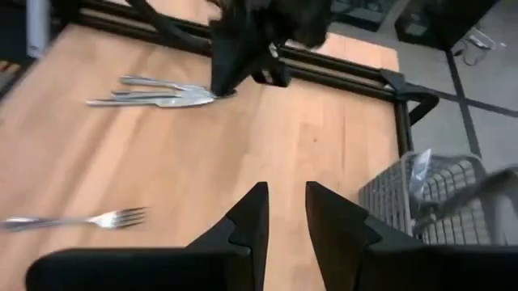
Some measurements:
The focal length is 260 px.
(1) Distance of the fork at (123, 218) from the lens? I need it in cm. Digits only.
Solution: 37.8
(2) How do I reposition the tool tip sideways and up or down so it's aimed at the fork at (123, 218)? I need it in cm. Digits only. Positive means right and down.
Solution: (-21.0, 17.6)
